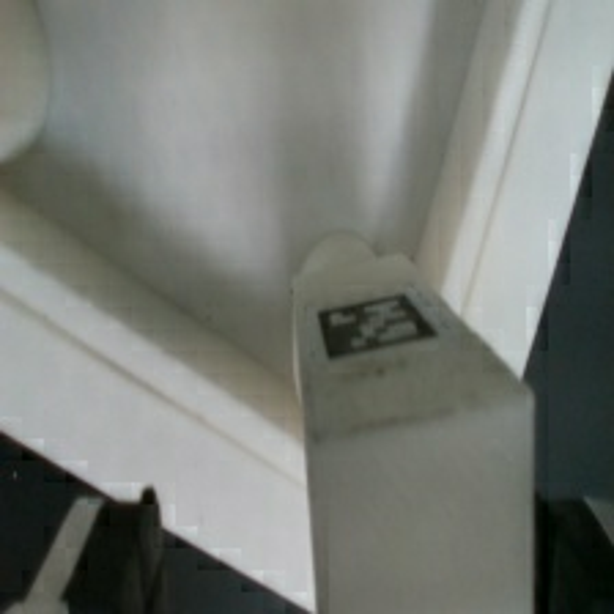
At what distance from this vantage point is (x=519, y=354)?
0.418ft

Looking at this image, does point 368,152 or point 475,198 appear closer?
point 475,198

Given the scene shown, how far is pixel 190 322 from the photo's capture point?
13.9cm

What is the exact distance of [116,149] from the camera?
13.6 cm

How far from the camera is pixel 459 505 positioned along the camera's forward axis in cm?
6.2

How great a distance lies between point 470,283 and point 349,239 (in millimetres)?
38

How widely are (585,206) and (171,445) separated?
5.71 inches

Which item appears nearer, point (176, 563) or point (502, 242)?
point (502, 242)

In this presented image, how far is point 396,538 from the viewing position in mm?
62

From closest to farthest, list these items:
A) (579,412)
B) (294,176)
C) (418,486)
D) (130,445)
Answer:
1. (418,486)
2. (130,445)
3. (294,176)
4. (579,412)

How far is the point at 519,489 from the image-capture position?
6.2 centimetres

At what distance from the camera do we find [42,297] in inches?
4.44

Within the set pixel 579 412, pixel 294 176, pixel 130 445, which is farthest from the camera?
pixel 579 412

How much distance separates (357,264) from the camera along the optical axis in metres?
0.126

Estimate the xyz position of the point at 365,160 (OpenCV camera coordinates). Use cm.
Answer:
(1.8, -2.7, 14.4)

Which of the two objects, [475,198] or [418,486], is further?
[475,198]

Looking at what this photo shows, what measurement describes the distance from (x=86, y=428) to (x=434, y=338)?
9.3 centimetres

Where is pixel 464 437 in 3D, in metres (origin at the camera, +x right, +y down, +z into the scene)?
(0.021, 0.011, 0.061)

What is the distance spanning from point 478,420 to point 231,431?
0.252ft

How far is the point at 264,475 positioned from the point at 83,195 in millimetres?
75

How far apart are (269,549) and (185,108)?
8.1 cm

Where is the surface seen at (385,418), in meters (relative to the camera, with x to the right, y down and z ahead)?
(0.011, 0.009, 0.062)

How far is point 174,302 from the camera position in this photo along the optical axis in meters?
0.142
